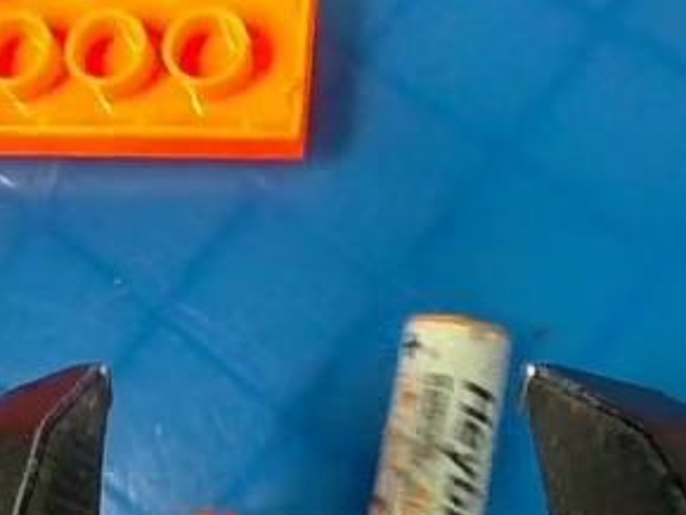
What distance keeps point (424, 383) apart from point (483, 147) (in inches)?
1.53

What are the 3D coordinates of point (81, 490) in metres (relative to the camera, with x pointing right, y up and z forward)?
(-0.024, -0.021, 0.082)

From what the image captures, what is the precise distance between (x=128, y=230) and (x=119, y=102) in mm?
20

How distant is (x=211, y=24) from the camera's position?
0.146m

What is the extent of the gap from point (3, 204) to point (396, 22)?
6.9 cm

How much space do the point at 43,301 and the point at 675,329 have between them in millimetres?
92

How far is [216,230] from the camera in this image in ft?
0.475

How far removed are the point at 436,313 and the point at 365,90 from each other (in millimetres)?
37

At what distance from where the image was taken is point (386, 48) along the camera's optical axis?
0.499 ft

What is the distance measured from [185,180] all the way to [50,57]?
29mm

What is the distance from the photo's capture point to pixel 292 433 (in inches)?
5.33

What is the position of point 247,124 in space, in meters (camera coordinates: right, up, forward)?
(-0.015, 0.020, 0.145)

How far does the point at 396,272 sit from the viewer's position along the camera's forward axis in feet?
0.466

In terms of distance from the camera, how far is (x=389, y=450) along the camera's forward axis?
0.427 feet

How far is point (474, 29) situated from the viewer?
152mm

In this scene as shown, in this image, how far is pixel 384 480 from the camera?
5.08 inches

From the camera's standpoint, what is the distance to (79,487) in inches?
3.19

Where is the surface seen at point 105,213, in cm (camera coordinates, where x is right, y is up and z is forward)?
(-3.8, 0.7, 14.6)
